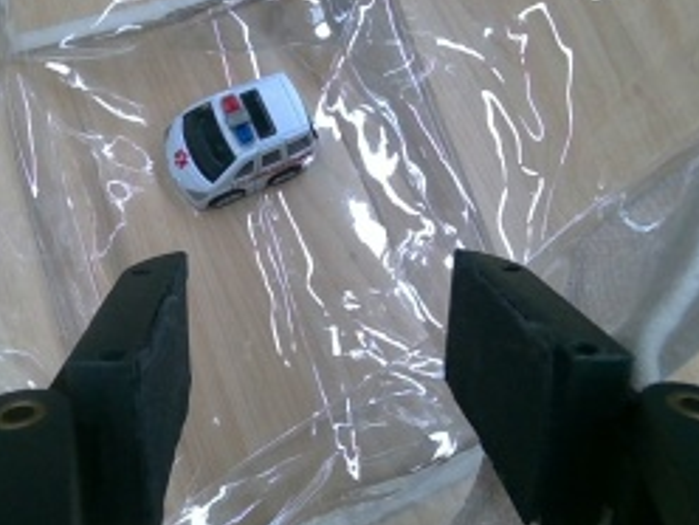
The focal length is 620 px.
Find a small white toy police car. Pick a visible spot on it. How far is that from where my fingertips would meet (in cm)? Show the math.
Where the fingertips would meet: pixel (318, 289), depth ≈ 11.2 cm
Small white toy police car: pixel (243, 134), depth ≈ 23.9 cm
Forward = object depth − fingertip depth = 23.9 − 11.2 = 12.7 cm
Right of the fingertips ≈ -1.9 cm
Down from the fingertips ≈ -5.3 cm
Total distance = √(forward² + right² + down²) = √(12.7² + (-1.9)² + (-5.3)²) = 13.9 cm
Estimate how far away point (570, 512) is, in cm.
7.3
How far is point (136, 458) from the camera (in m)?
0.072
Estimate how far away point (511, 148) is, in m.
0.301
